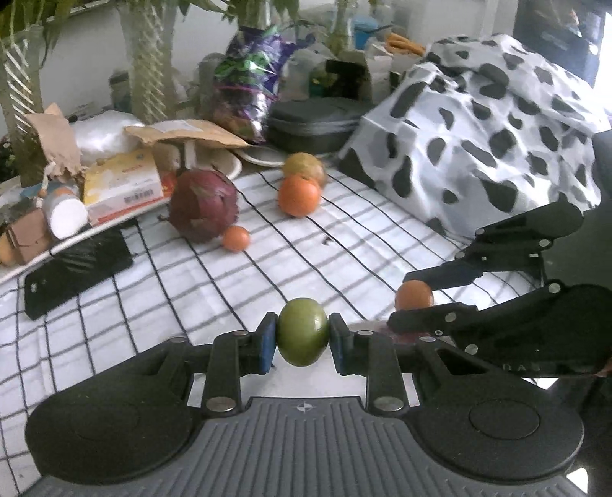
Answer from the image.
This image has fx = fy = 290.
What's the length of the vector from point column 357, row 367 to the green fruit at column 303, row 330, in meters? About 0.038 m.
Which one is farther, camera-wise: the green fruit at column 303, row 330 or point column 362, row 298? Point column 362, row 298.
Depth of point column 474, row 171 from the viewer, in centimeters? About 34.7 cm.
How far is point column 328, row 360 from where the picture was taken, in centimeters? About 20.1 cm.
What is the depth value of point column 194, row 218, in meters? About 0.258 m.
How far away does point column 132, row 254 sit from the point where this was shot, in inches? About 10.7 in.
